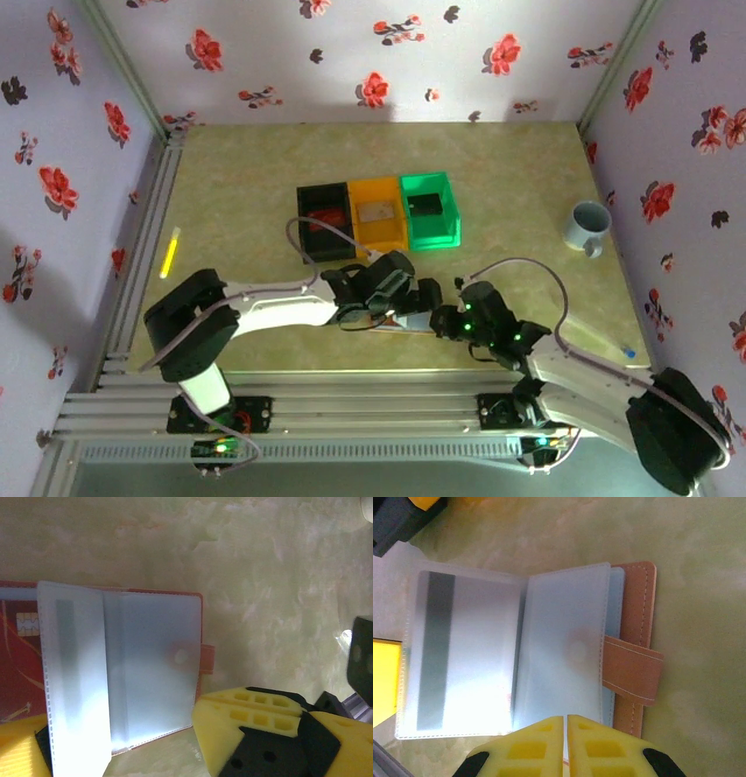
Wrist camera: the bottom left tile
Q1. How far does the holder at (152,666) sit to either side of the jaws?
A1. Left by 2.3 cm

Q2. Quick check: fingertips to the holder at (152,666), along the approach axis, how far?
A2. 4.6 cm

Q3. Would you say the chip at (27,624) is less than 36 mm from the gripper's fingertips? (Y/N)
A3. N

